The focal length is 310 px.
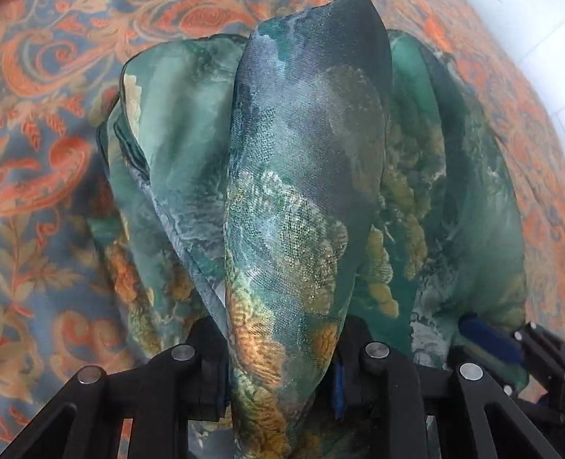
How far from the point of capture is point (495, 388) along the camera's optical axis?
0.193 ft

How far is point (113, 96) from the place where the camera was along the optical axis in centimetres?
17.6

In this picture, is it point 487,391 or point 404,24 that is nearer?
point 487,391

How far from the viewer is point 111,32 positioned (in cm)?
19.3

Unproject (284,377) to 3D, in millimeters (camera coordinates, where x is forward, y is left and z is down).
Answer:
(73, -1, 37)

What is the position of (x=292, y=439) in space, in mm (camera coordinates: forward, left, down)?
(77, -3, 61)

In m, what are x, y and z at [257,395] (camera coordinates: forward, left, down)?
(0.073, 0.006, 0.043)

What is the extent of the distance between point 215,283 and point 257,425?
46mm

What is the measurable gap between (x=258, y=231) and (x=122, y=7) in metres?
0.267

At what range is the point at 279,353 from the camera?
7.3 cm

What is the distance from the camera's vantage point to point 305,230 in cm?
6.8

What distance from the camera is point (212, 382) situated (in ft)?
0.241

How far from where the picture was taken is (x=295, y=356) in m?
0.073

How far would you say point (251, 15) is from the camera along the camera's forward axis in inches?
10.56

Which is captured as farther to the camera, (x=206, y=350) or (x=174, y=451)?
(x=206, y=350)

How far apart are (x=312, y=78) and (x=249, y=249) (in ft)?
0.134

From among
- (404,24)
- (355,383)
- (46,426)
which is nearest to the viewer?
(46,426)

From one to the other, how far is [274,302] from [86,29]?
0.265 m

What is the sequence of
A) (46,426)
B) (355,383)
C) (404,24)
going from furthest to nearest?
1. (404,24)
2. (355,383)
3. (46,426)

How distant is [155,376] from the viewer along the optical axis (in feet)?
0.224

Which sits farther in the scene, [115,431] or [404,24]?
[404,24]
